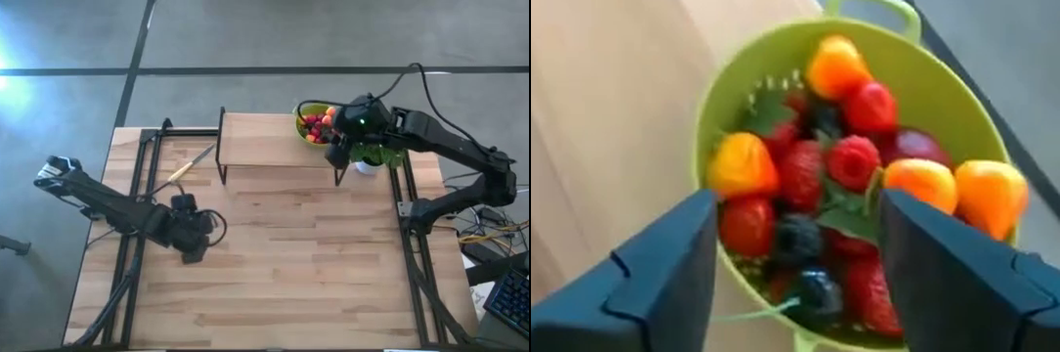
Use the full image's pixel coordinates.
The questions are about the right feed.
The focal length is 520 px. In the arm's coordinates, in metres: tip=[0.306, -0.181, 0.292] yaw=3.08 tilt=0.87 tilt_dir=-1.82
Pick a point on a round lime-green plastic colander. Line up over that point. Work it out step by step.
Round lime-green plastic colander: at (952, 108)
Spot straight below the gripper: (678, 346)
Offset right in the picture ≈ 0.114 m
Offset up in the picture ≈ 0.098 m
Picture right, in the arm's axes = (cos(yaw), sin(yaw)) = (cos(3.08), sin(3.08)) = (-0.998, 0.062)
Picture up, in the arm's axes = (-sin(yaw), cos(yaw)) = (-0.062, -0.998)
Move = offset right × picture right + offset up × picture up = 0.114 × (-0.998, 0.062) + 0.098 × (-0.062, -0.998) = (-0.120, -0.091) m
Target = tip + move = (0.306, -0.181) + (-0.120, -0.091) = (0.186, -0.272) m
Distance to move = √((-0.120)² + (-0.091)²) = 0.151 m
Lined up to begin with (within 0.02 m)? 0.151 ≥ 0.02, so no
